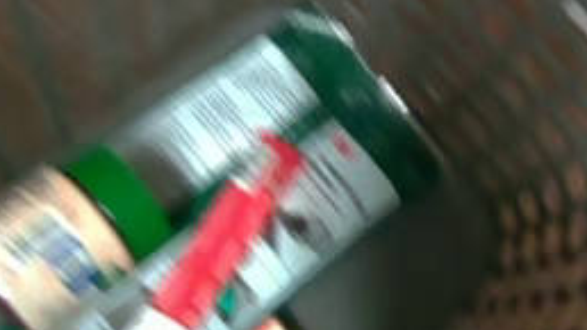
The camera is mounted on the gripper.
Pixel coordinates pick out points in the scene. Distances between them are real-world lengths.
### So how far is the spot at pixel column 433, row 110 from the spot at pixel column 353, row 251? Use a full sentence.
The spot at pixel column 353, row 251 lies at a distance from the spot at pixel column 433, row 110 of about 4.1 in.

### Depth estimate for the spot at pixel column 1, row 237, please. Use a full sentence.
The estimated depth of the spot at pixel column 1, row 237 from the camera is 13.8 in.

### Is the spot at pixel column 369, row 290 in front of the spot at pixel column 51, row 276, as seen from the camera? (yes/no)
No.

